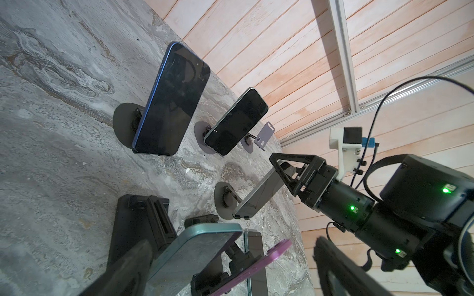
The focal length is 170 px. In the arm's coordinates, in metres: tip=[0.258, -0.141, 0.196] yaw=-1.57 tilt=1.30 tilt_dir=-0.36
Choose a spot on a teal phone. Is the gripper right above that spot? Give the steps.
Teal phone: pixel (194, 246)
Where the gripper would land: (172, 255)
Offset right in the image ≈ 0.013 m
Offset up in the image ≈ 0.006 m
Image right, in the arm's axes = (cos(yaw), sin(yaw)) = (cos(-1.57), sin(-1.57)) = (0.001, -1.000)
Image up, in the arm's axes = (-sin(yaw), cos(yaw)) = (1.000, 0.001)
Move = offset right · image right + offset up · image up = 0.013 · (0.001, -1.000) + 0.006 · (1.000, 0.001) = (0.006, -0.013) m
New position = tip + move = (0.258, -0.141) + (0.006, -0.013) = (0.264, -0.154) m
Distance to move = √(0.006² + (-0.013)²) = 0.014 m
Lined up (within 0.02 m)? 0.014 < 0.02, so yes
